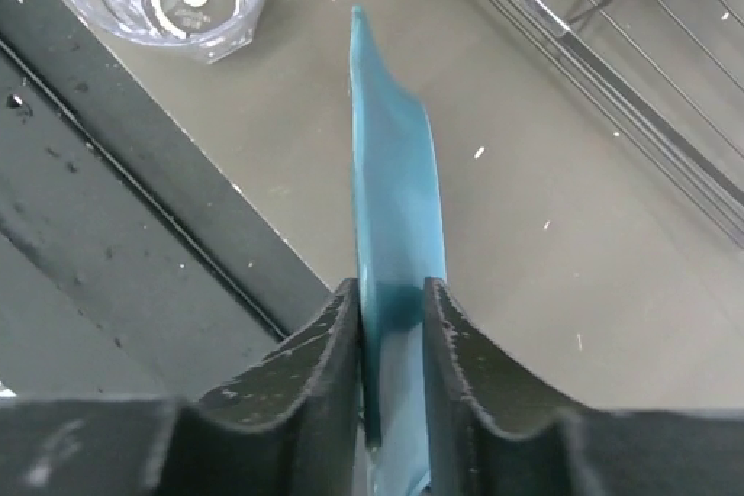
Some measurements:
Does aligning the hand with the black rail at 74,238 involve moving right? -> No.
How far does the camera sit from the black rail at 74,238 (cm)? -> 29.4 centimetres.
